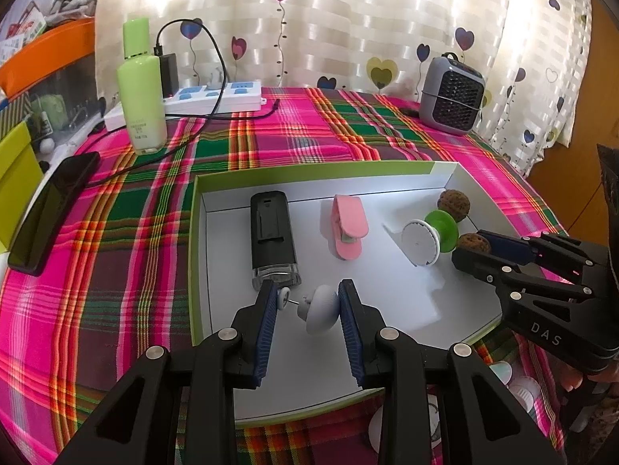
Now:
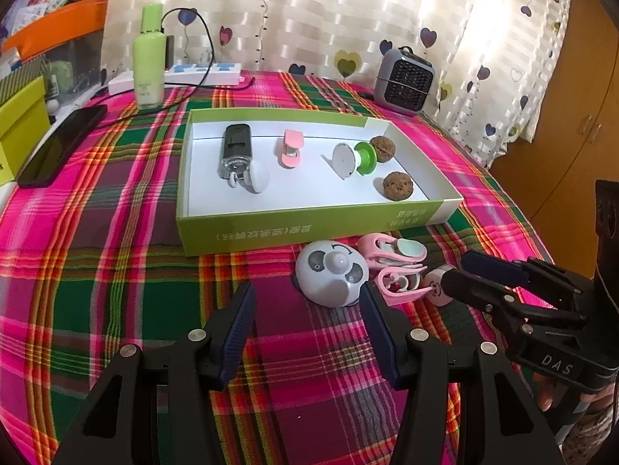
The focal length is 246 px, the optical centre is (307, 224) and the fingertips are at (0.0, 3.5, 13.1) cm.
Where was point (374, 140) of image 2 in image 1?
[447, 198]
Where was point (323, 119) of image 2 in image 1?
[379, 171]
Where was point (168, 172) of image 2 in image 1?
[177, 276]
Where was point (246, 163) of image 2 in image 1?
[291, 279]
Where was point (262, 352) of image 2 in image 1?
out of view
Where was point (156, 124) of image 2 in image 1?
[157, 181]
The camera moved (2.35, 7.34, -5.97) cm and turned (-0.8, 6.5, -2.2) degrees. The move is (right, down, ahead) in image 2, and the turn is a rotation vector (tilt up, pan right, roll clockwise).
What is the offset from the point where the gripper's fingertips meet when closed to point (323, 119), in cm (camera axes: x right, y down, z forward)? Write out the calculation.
Same point in image 1: (379, 171)
Lens distortion: too large to triangulate
Depth: about 25.9 cm
Right of the camera: about 1.8 cm
Down from the camera: about -11.8 cm
Offset = (right, down, depth) - fingertips = (1.8, -11.8, 25.9) - (0.0, 3.5, 13.1) = (1.8, -15.3, 12.8) cm
Between the fingers? no
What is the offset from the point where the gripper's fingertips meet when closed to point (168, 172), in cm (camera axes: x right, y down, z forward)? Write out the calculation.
Same point in image 1: (177, 276)
Lens distortion: too large to triangulate
Depth: about 18.9 cm
Right of the camera: about -12.3 cm
Down from the camera: about -4.6 cm
Offset = (right, down, depth) - fingertips = (-12.3, -4.6, 18.9) - (0.0, 3.5, 13.1) = (-12.3, -8.1, 5.8) cm
Between the fingers? no
